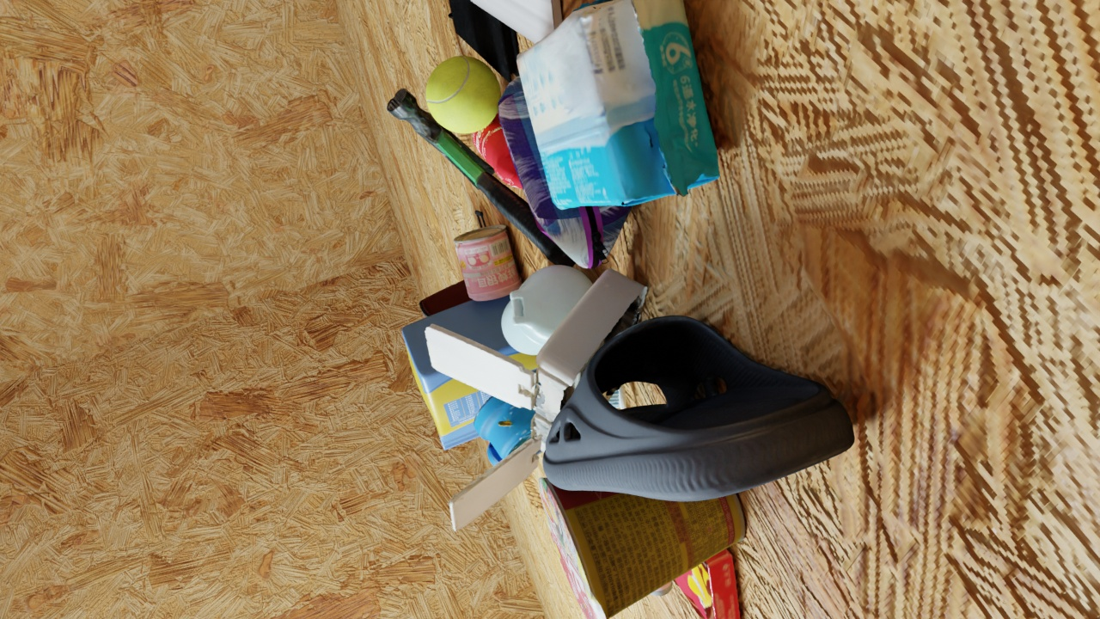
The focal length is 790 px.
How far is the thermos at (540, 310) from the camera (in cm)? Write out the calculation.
Edges: (574, 267), (511, 346)
Physical size parallel to the image plane ≈ 9.0 cm
Size in pixels = √((574 - 511)² + (346 - 267)²) = 101 px
Depth = focal length × physical size / size in pixels = 790 × 9.0 / 101 = 70.4 cm
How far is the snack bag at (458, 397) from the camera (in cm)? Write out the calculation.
Edges: (427, 317), (475, 438)
Physical size parallel to the image plane ≈ 16.6 cm
Size in pixels = √((475 - 427)² + (438 - 317)²) = 130 px
Depth = focal length × physical size / size in pixels = 790 × 16.6 / 130 = 100.9 cm
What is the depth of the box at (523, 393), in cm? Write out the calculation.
Edges: (619, 272), (454, 530)
Physical size parallel to the image plane ≈ 21.7 cm
Size in pixels = √((619 - 454)² + (530 - 272)²) = 306 px
Depth = focal length × physical size / size in pixels = 790 × 21.7 / 306 = 56.0 cm
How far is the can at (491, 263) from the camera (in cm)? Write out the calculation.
Edges: (478, 228), (498, 298)
Physical size parallel to the image plane ≈ 8.8 cm
Size in pixels = √((498 - 478)² + (298 - 228)²) = 73 px
Depth = focal length × physical size / size in pixels = 790 × 8.8 / 73 = 95.2 cm
